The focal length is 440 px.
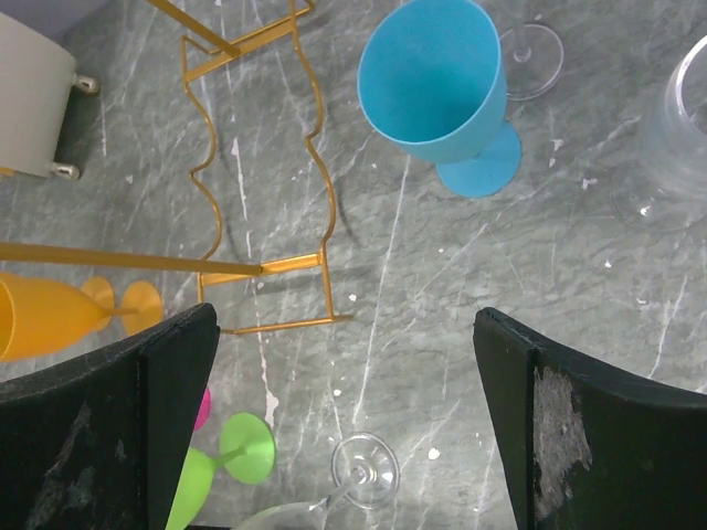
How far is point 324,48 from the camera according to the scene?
462 mm

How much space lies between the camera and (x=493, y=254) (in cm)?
37.6

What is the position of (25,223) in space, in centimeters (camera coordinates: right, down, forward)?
(-52.1, -5.9, 66.6)

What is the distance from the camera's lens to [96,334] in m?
0.58

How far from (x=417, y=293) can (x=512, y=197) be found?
0.390 ft

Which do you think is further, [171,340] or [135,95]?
[135,95]

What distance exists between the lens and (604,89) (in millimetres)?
349

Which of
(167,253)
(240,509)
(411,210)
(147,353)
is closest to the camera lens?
(147,353)

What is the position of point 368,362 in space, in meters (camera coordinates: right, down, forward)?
(0.006, 0.097, 0.417)

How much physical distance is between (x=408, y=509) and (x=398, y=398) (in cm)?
10.0

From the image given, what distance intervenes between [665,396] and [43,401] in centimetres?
9.5

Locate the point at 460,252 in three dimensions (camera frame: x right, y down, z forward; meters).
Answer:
(0.088, -0.009, 0.388)

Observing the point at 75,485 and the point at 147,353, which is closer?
the point at 75,485

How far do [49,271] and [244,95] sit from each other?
0.41 meters

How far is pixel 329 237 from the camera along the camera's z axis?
1.454 feet

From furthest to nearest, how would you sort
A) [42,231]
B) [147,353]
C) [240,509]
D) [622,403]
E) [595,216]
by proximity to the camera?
[42,231] > [240,509] > [595,216] > [147,353] > [622,403]

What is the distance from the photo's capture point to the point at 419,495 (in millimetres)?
388

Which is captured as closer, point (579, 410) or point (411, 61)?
point (579, 410)

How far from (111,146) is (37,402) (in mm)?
634

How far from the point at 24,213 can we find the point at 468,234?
0.68 m

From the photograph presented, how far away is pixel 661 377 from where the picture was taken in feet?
1.05

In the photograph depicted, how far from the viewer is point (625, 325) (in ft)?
1.09

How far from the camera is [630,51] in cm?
34.3
